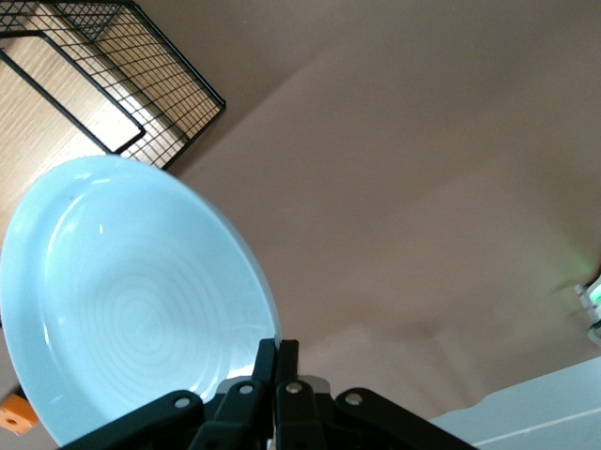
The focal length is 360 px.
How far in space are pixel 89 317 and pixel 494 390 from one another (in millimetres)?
811

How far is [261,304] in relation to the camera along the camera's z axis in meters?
0.162

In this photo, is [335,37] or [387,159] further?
[387,159]

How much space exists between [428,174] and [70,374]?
0.459m

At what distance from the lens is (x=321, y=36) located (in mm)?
422

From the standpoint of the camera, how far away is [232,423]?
94 millimetres

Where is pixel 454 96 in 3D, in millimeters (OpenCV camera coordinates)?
(188, -163, 450)

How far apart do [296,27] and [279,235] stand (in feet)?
0.955

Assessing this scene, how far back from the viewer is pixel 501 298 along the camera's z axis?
0.618 m

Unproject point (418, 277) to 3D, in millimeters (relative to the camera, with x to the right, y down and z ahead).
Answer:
(191, 84, 601)

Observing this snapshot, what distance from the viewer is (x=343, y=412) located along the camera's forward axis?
105 millimetres

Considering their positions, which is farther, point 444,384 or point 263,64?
point 444,384

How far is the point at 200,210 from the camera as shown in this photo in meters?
0.159

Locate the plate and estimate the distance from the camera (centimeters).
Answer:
(130, 300), 19.2 centimeters

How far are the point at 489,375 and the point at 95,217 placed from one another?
31.03 inches

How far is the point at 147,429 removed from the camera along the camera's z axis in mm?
97

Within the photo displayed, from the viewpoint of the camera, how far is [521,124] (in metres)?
0.464

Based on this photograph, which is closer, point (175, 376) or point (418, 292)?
point (175, 376)
